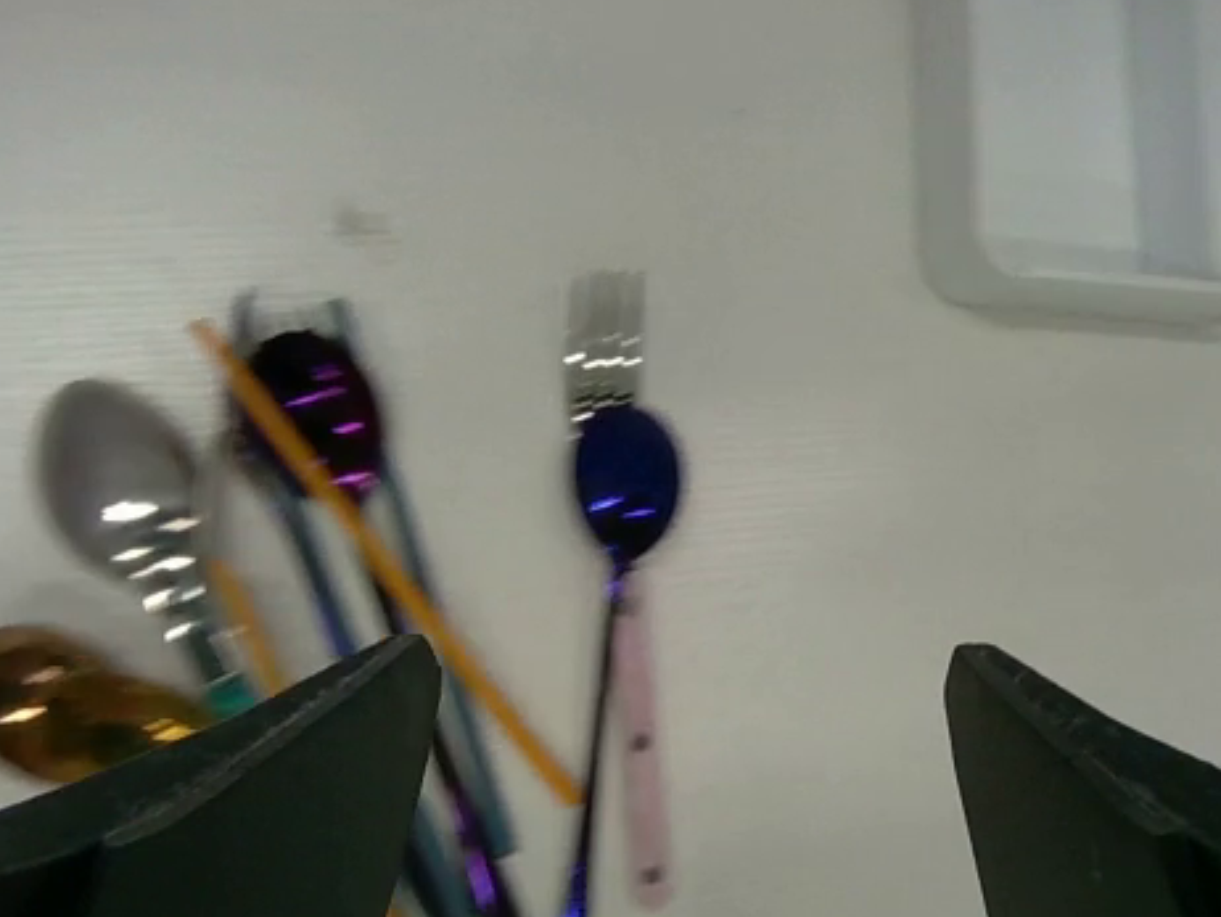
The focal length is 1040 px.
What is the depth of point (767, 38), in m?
0.38
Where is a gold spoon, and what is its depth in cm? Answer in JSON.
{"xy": [30, 698], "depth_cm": 27.2}
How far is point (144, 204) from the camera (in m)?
0.31
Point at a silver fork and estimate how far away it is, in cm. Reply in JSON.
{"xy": [606, 344], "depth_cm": 35.3}
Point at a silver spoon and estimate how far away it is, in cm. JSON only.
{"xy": [112, 471], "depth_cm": 29.7}
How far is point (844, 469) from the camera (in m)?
0.38
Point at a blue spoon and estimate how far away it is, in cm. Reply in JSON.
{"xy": [622, 484], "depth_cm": 34.0}
